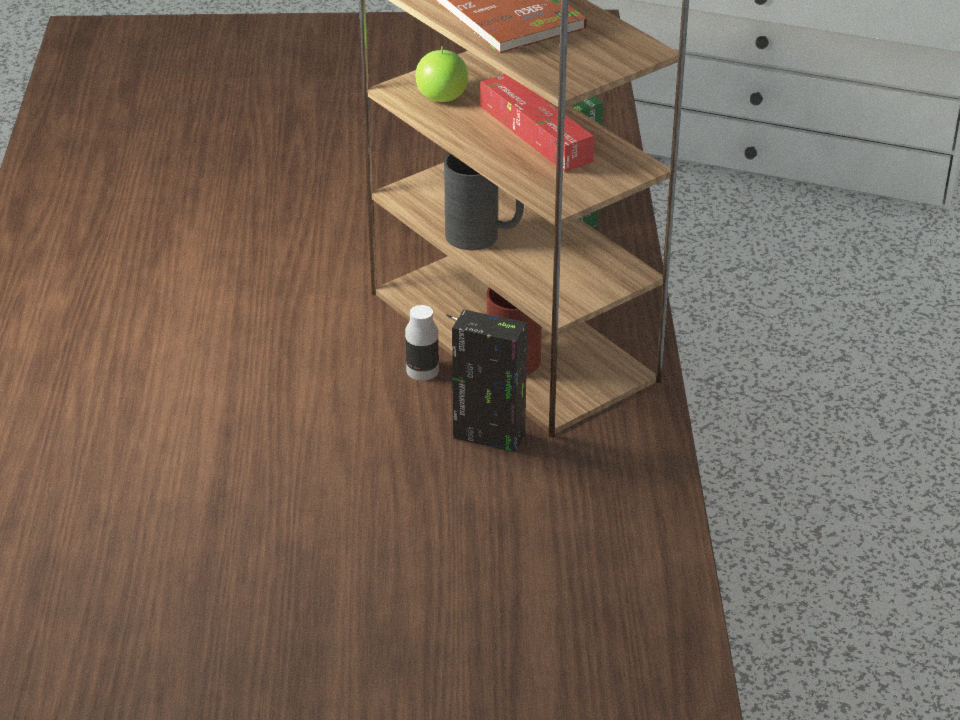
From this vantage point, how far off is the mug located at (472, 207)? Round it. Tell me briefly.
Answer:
The depth of the mug located at (472, 207) is 2.4 meters.
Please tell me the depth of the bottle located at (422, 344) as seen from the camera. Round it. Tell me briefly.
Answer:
In this image, the depth of the bottle located at (422, 344) is roughly 2.5 meters.
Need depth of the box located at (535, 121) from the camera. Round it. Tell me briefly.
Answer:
The distance between the lens and the box located at (535, 121) is 2.3 meters.
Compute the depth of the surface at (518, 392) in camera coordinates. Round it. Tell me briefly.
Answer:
The distance between the lens and the surface at (518, 392) is 2.3 meters.
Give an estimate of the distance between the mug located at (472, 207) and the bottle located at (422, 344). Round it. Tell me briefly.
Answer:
Straight-line distance, the mug located at (472, 207) to the bottle located at (422, 344): 0.2 meters.
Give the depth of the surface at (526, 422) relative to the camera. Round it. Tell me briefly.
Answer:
The camera sees the surface at (526, 422) at a depth of 2.4 meters.
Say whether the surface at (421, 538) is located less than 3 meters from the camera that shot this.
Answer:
yes
